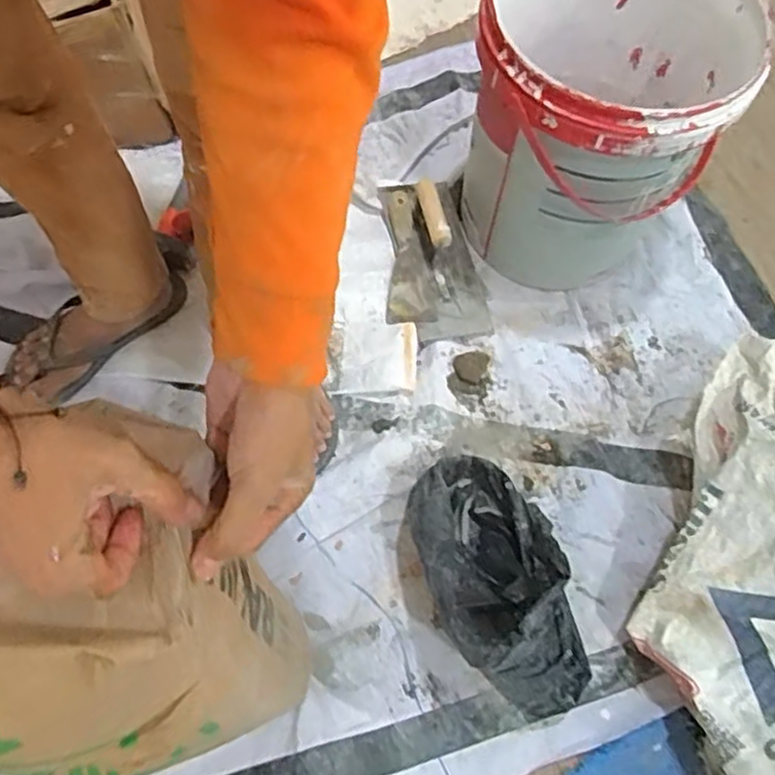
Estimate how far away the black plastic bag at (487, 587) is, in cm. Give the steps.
Opposite edges: (458, 455), (545, 717)
Actual span ≈ 30.6 cm
Span in pixels = √((545 - 458)² + (717 - 455)²) = 276 px
Focal length ≈ 710 px
Depth = focal length × actual span / span in pixels = 710 × 30.6 / 276 = 78.7 cm
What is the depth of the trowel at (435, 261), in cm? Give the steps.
Opposite edges: (421, 180), (442, 340)
Actual span ≈ 22.9 cm
Span in pixels = √((442 - 421)² + (340 - 180)²) = 161 px
Depth = focal length × actual span / span in pixels = 710 × 22.9 / 161 = 101.0 cm
